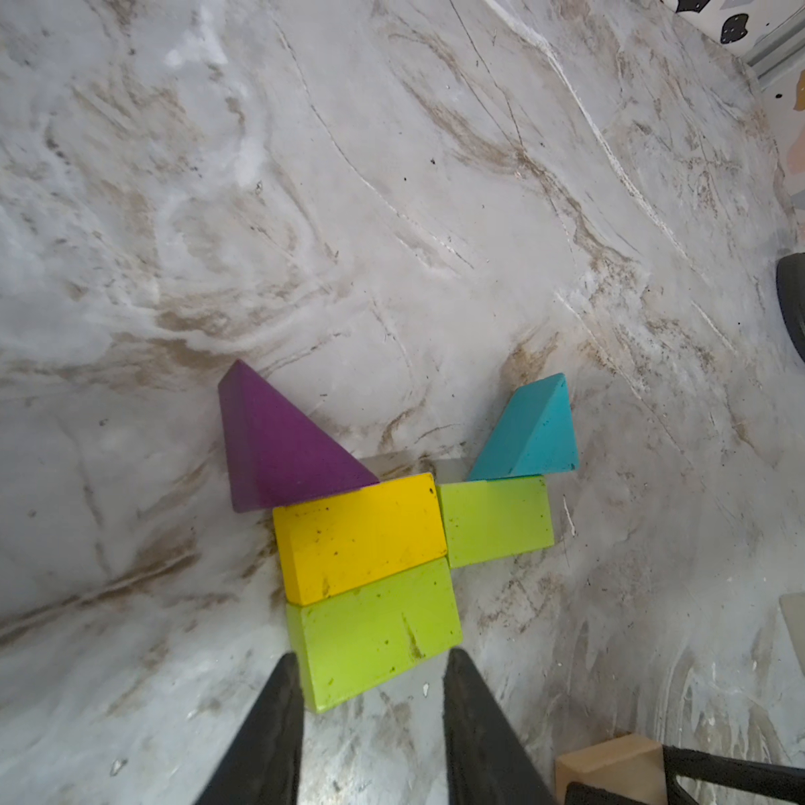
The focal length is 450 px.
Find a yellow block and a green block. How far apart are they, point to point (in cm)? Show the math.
Yellow block: pixel (359, 537), depth ≈ 15.4 cm
Green block: pixel (376, 621), depth ≈ 15.1 cm
Difference across the image ≈ 2.6 cm
Depth difference = 15.4 - 15.1 = 0.3 cm
Distance = √(difference across the image² + depth difference²) = √(2.6² + 0.3²) = 2.6 cm
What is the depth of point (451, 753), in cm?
8.7
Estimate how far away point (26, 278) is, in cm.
13.3
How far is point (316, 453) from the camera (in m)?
0.136
